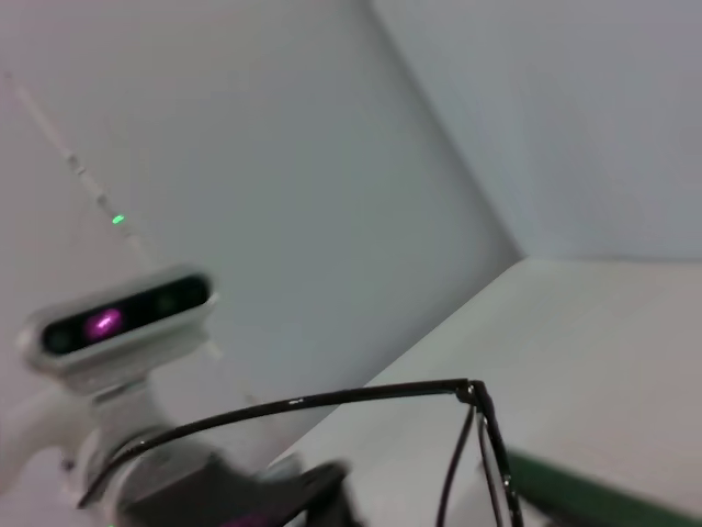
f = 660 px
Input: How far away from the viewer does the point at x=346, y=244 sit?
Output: 810 millimetres.
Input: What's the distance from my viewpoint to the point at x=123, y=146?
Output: 708 millimetres.
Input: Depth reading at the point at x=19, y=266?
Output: 674 millimetres.
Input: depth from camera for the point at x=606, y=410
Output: 524 millimetres.
